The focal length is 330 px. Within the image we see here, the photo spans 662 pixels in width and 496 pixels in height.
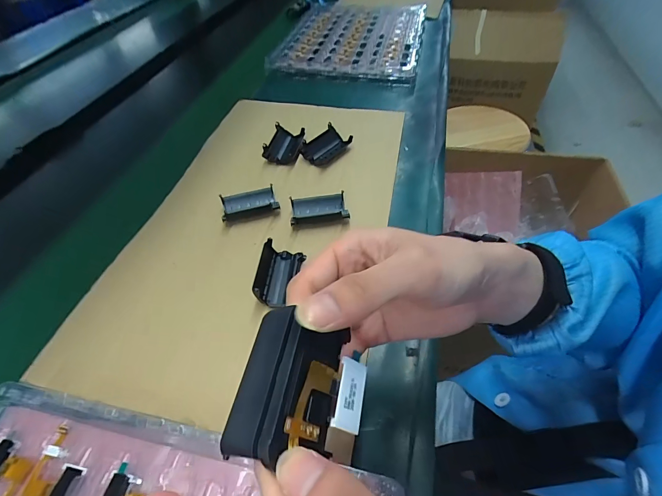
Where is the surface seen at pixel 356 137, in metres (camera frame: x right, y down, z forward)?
(0.044, -0.194, 0.579)

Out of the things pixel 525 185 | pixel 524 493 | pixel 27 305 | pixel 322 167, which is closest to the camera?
pixel 524 493

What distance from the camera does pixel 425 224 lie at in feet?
1.369

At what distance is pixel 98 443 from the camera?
0.759 ft

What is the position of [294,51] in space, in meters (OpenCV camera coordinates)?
(-0.085, -0.454, 0.760)

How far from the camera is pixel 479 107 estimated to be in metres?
1.184

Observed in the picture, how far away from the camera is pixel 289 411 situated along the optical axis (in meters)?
0.138

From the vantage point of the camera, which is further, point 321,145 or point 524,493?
point 321,145

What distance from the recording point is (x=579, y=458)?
1.053 ft

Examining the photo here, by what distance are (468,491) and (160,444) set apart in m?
0.328

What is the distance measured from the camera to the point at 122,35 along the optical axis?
77.02 inches

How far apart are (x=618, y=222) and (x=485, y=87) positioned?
3.897 ft

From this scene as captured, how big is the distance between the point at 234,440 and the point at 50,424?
0.671 feet

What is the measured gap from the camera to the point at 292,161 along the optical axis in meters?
0.497

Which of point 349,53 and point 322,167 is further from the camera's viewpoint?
point 349,53

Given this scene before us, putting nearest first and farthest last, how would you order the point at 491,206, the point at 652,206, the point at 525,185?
the point at 652,206, the point at 525,185, the point at 491,206

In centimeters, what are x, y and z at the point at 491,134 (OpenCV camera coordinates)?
(52.6, -37.3, 107.3)

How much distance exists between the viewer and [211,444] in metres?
0.234

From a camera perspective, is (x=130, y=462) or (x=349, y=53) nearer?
(x=130, y=462)

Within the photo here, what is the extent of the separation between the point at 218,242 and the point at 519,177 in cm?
59.5

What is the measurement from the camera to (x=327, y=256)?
192mm

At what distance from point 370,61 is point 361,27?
0.269m

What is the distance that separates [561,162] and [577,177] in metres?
0.055
